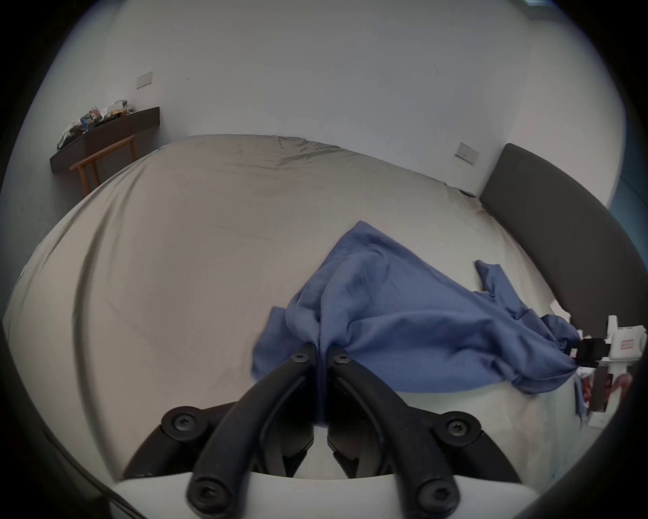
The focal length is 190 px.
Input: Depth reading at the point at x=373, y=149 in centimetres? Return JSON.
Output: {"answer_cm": 93.6}
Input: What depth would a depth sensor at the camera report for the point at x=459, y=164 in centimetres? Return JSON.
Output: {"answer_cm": 92.0}
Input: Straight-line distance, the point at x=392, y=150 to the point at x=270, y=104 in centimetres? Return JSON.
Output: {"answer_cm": 71.8}
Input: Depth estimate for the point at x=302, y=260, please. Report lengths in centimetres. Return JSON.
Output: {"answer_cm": 28.9}
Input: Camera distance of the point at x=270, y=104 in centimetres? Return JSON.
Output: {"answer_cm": 77.5}
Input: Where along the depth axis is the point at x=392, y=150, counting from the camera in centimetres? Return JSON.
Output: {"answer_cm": 93.0}
